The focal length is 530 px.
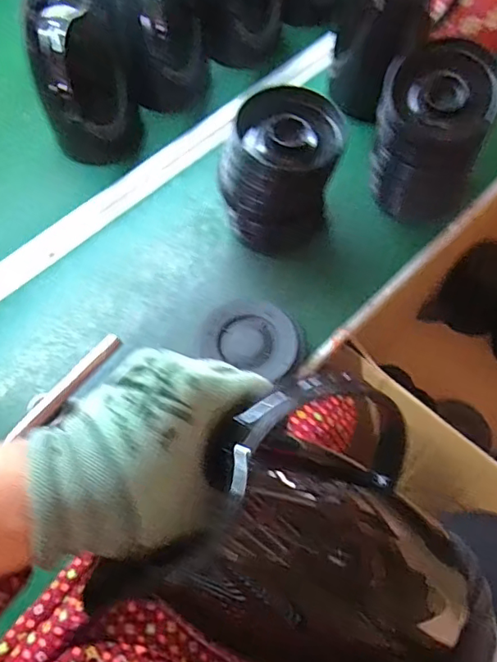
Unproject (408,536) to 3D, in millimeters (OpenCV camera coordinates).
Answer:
(107, 138, 356)

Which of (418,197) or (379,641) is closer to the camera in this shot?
(379,641)

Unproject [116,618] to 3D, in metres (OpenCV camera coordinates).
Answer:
(-0.100, 0.219, 0.403)

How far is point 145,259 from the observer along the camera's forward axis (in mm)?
680

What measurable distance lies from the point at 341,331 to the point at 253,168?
213mm

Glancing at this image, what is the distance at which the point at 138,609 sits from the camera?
1.325 feet

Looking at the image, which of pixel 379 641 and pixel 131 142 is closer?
pixel 379 641

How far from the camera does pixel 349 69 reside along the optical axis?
0.734m

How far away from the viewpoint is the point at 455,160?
637 millimetres

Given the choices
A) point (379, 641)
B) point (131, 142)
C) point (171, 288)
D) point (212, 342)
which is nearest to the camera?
point (379, 641)

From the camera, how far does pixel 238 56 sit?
825mm

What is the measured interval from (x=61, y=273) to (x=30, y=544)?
19.76 inches

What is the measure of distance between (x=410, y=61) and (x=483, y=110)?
0.097 meters

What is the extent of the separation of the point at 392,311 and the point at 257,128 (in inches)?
21.35

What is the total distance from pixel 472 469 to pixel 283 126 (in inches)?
17.45

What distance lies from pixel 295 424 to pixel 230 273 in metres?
0.258

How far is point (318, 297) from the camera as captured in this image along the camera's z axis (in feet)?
2.244

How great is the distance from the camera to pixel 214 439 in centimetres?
24.1

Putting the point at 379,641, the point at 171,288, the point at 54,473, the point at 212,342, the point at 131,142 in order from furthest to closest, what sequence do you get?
the point at 131,142, the point at 171,288, the point at 212,342, the point at 379,641, the point at 54,473

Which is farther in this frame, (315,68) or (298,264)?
(315,68)

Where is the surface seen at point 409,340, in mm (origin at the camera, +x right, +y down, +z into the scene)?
(315, 18, 1035)

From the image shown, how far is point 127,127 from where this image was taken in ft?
2.528

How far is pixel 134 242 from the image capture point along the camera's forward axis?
0.691 meters
